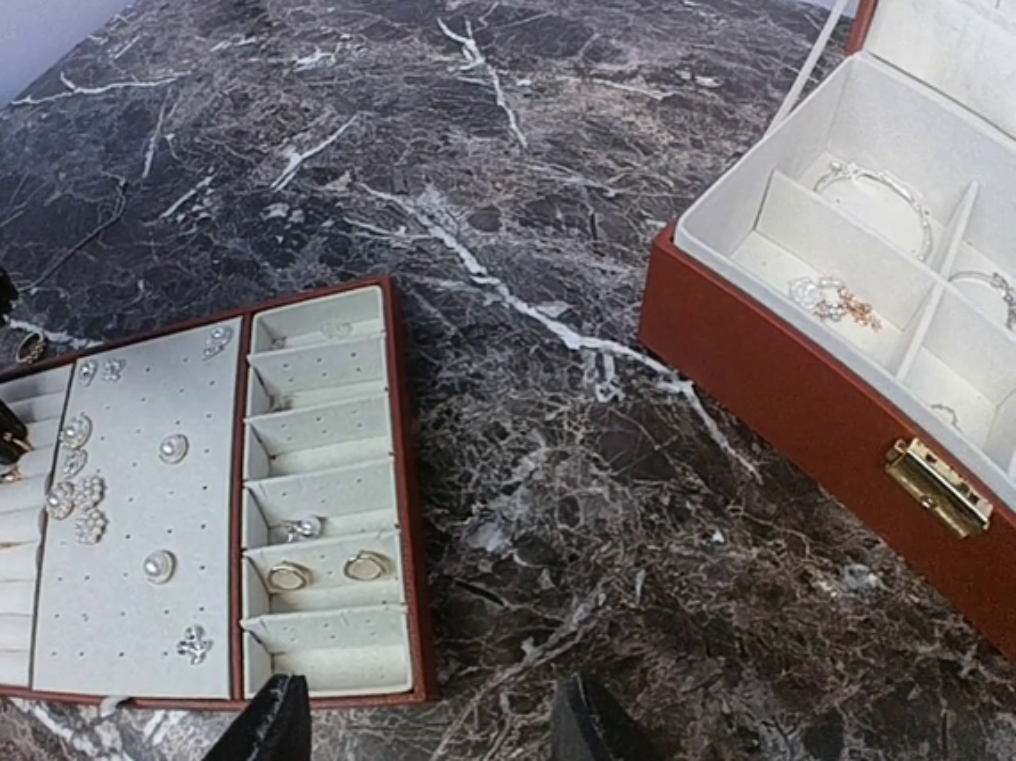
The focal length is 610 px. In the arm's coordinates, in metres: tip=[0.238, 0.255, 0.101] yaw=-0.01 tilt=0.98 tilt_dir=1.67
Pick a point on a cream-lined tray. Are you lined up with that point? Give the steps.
Cream-lined tray: at (202, 533)
Going straight down, the gripper lands at: (481, 709)
Offset right in the image ~ -0.091 m
Offset up in the image ~ 0.055 m
Image right, in the arm's axes = (cos(yaw), sin(yaw)) = (cos(-0.01), sin(-0.01)) = (1.000, -0.010)
Image up, in the arm's axes = (-sin(yaw), cos(yaw)) = (0.010, 1.000)
Move = offset right * image right + offset up * image up = -0.091 * (1.000, -0.010) + 0.055 * (0.010, 1.000) = (-0.090, 0.056) m
New position = tip + move = (0.238, 0.255) + (-0.090, 0.056) = (0.148, 0.311) m
Distance to move = sqrt((-0.090)**2 + 0.056**2) = 0.106 m
Lined up (within 0.02 m)? 0.106 >= 0.02, so no
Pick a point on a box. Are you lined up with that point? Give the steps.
Box: at (831, 293)
Going straight down, the gripper lands at: (481, 709)
Offset right in the image ~ 0.155 m
Offset up in the image ~ 0.141 m
Image right, in the arm's axes = (cos(yaw), sin(yaw)) = (cos(-0.01), sin(-0.01)) = (1.000, -0.010)
Image up, in the arm's axes = (-sin(yaw), cos(yaw)) = (0.010, 1.000)
Move = offset right * image right + offset up * image up = 0.155 * (1.000, -0.010) + 0.141 * (0.010, 1.000) = (0.156, 0.139) m
New position = tip + move = (0.238, 0.255) + (0.156, 0.139) = (0.394, 0.394) m
Distance to move = sqrt(0.156**2 + 0.139**2) = 0.209 m
Lined up (within 0.02 m)? 0.209 >= 0.02, so no
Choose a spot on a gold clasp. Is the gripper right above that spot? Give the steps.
Gold clasp: at (938, 489)
Going straight down, the gripper lands at: (481, 709)
Offset right in the image ~ 0.137 m
Offset up in the image ~ 0.038 m
Image right, in the arm's axes = (cos(yaw), sin(yaw)) = (cos(-0.01), sin(-0.01)) = (1.000, -0.010)
Image up, in the arm's axes = (-sin(yaw), cos(yaw)) = (0.010, 1.000)
Move = offset right * image right + offset up * image up = 0.137 * (1.000, -0.010) + 0.038 * (0.010, 1.000) = (0.137, 0.037) m
New position = tip + move = (0.238, 0.255) + (0.137, 0.037) = (0.375, 0.292) m
Distance to move = sqrt(0.137**2 + 0.037**2) = 0.142 m
Lined up (within 0.02 m)? 0.142 >= 0.02, so no
